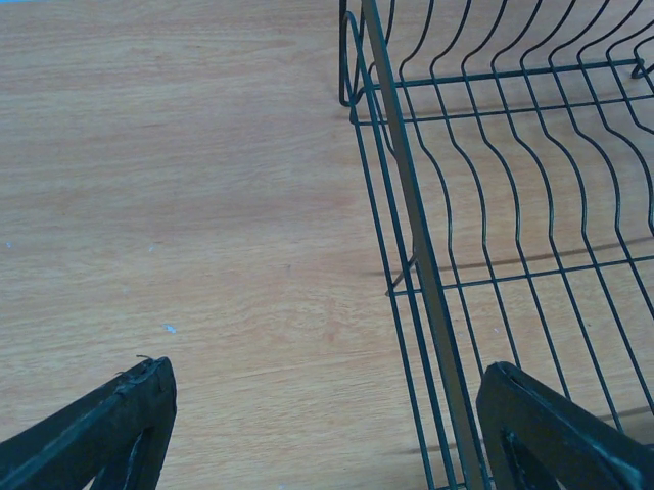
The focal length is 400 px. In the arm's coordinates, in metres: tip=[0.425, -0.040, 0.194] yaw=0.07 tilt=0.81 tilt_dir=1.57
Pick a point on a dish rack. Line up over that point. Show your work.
Dish rack: pixel (501, 112)
Spot straight below the gripper: (306, 387)
Error right in the picture ≈ 0.160 m
Error up in the picture ≈ 0.223 m
Picture right, in the arm's axes = (cos(yaw), sin(yaw)) = (cos(0.07), sin(0.07)) = (0.998, 0.070)
Picture up, in the arm's axes = (-sin(yaw), cos(yaw)) = (-0.070, 0.998)
Move = error right × picture right + error up × picture up = 0.160 × (0.998, 0.070) + 0.223 × (-0.070, 0.998) = (0.144, 0.234) m
New position = tip + move = (0.425, -0.040) + (0.144, 0.234) = (0.569, 0.194) m
Distance to move = √(0.144² + 0.234²) = 0.275 m
Lined up to begin with (within 0.02 m)? 0.275 ≥ 0.02, so no
